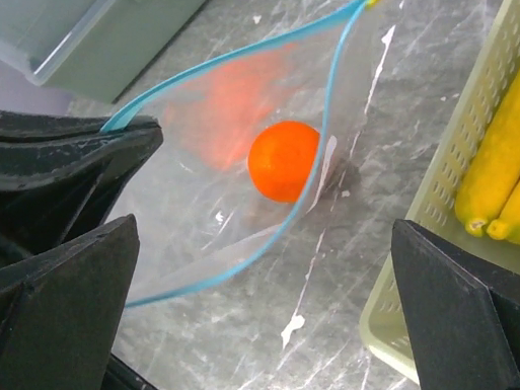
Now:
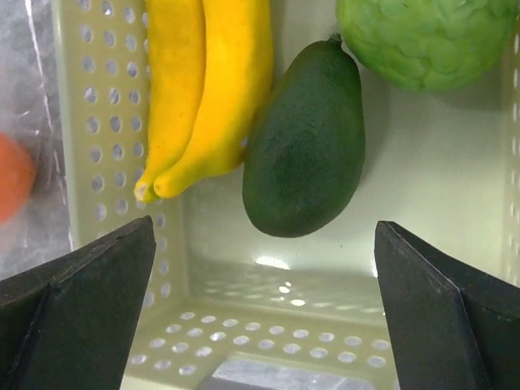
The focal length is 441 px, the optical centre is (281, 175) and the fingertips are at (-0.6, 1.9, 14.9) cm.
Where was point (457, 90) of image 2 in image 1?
out of view
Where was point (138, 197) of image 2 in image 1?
[471, 228]
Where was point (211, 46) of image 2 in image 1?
out of view
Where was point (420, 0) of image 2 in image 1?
out of view
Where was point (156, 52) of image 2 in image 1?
[495, 140]
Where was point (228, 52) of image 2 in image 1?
out of view
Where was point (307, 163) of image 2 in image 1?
out of view
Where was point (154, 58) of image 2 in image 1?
[491, 143]
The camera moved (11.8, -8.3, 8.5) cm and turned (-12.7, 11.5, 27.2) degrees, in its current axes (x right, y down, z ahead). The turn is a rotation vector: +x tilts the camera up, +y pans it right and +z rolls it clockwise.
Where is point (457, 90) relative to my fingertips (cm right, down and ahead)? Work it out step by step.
In image 1: out of view, so can't triangulate
Estimated depth ~ 22.2 cm
Right of the camera = (x - centre x) * depth / focal length = (457 - 281) * 22.2 / 441 = 8.9 cm
Down from the camera = (y - centre y) * depth / focal length = (90 - 175) * 22.2 / 441 = -4.3 cm
From the fingertips = (right, down, depth) - fingertips = (8.9, -4.3, 22.2) - (-0.6, 1.9, 14.9) = (9.5, -6.2, 7.3) cm
Between the fingers? no
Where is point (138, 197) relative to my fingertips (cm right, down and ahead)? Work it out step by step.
In image 1: (471, 228)
Lens distortion: small
With the camera's turn undone = (471, 228) rotated by (12.7, -11.5, -27.2) degrees = (359, 64)
Shift in x = 359 - 138 = 221 px
Pixels from centre = 359 - 281 = 78 px
Depth = (focal length * move right - pixels from centre * move ahead) / shift = (441 * 11.8 - 78 * 8.5) / 221 = (5203.8 - 663) / 221 = 4540.8 / 221 = 20.5 cm
Right of the camera = (x - centre x) * depth / focal length = (138 - 281) * 20.5 / 441 = -6.6 cm
Down from the camera = (y - centre y) * depth / focal length = (197 - 175) * 20.5 / 441 = 1.0 cm
From the fingertips = (right, down, depth) - fingertips = (-6.6, 1.0, 20.5) - (-0.6, 1.9, 14.9) = (-6.0, -0.9, 5.6) cm
Between the fingers? no
